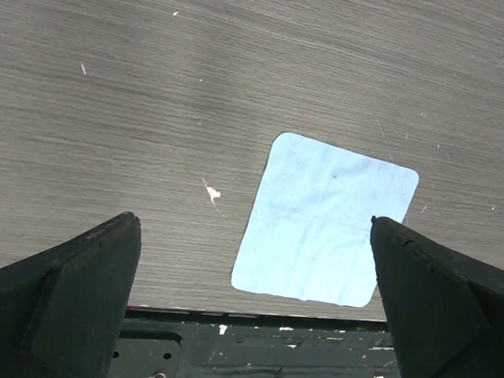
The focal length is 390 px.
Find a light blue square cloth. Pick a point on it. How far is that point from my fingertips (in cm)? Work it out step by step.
Where the fingertips would meet: at (254, 223), depth ≈ 14.9 cm
Light blue square cloth: at (304, 260), depth ≈ 33.0 cm
Forward = object depth - fingertip depth = 33.0 - 14.9 = 18.1 cm
Right of the fingertips ≈ 4.0 cm
Down from the fingertips ≈ 5.3 cm
Distance = √(forward² + right² + down²) = √(18.1² + 4.0² + 5.3²) = 19.3 cm
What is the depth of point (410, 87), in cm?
31.4
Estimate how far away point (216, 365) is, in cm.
33.4
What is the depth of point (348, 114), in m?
0.306
